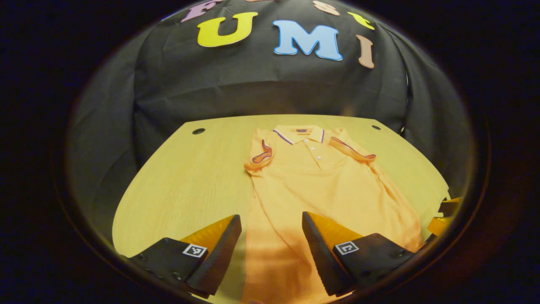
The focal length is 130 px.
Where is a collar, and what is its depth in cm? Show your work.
Position in the image: (289, 132)
Edges: (277, 134), (324, 134)
Size in the image = 324 - 277 = 47 px
True size ≈ 15.9 cm
Distance = focal length · true size / size in the image = 130 · 15.9 / 47 = 44.0 cm
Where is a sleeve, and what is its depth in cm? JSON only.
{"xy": [261, 140], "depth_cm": 38.1}
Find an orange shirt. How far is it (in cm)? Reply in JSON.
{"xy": [317, 175], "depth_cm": 28.1}
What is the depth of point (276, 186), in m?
0.260
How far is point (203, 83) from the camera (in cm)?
52.7
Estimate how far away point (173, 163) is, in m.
0.325
